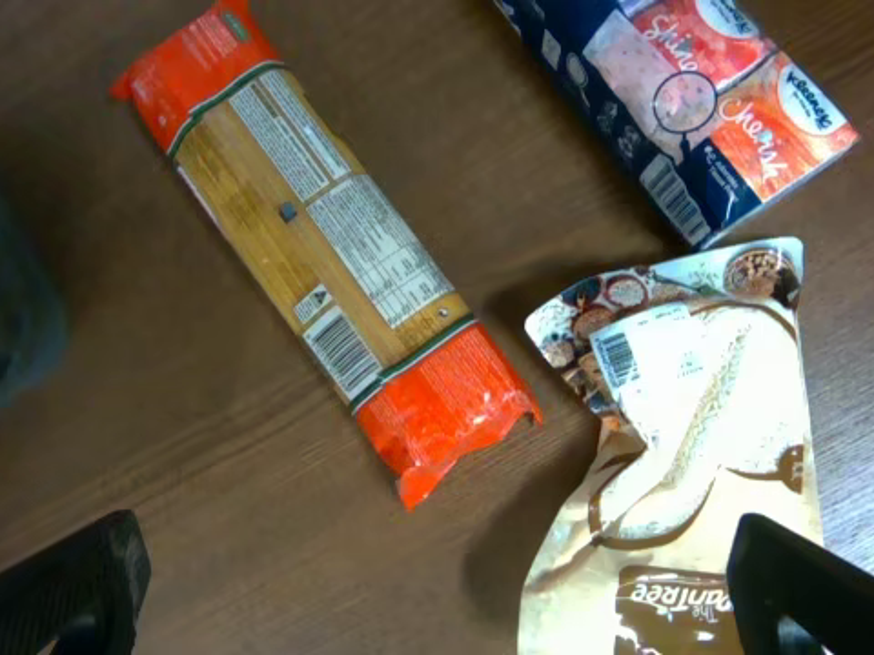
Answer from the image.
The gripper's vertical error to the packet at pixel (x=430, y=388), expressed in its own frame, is 8.0 centimeters down.
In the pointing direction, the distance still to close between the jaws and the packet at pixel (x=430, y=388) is 18.6 centimeters.
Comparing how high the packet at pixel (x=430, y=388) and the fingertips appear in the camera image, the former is higher.
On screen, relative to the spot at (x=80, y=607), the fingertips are higher.
